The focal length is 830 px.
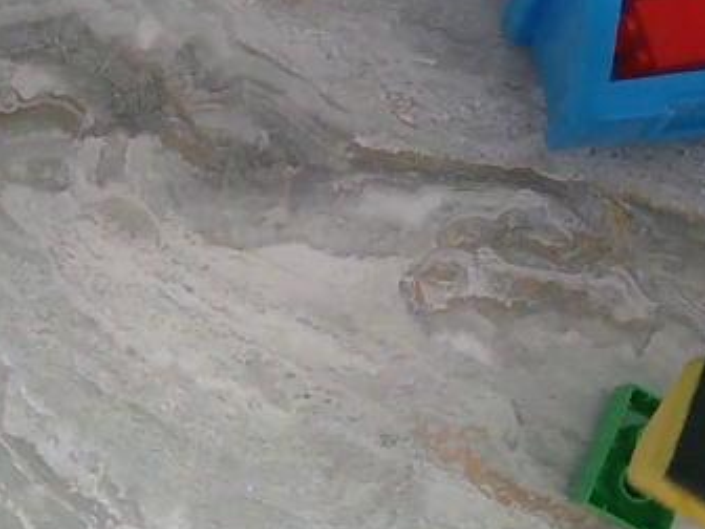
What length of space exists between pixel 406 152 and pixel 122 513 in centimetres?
18.0

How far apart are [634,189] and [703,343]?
6.9cm

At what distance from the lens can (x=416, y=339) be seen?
0.333 m

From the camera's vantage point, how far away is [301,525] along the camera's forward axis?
31.6 cm

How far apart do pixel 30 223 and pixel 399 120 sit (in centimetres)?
16.0

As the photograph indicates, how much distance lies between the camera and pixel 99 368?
0.325m

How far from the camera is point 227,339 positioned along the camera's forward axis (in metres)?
0.330

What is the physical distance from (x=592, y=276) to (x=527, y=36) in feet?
0.352

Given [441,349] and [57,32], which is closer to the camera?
[441,349]

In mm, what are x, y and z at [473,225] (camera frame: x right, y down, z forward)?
(50, -17, 345)

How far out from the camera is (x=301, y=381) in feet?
1.076

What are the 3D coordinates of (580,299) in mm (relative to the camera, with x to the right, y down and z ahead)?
(93, 14, 340)

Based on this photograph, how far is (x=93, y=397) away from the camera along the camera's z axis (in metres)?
0.323

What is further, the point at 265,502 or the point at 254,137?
the point at 254,137

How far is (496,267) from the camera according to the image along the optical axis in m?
0.341

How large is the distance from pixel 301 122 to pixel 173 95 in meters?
0.057

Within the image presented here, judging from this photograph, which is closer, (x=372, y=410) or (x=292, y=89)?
(x=372, y=410)

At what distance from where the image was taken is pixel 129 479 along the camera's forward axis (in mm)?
317

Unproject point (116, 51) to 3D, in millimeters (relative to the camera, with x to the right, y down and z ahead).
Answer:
(-104, -94, 355)

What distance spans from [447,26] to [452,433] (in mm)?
177

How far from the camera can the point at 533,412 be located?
12.96 inches
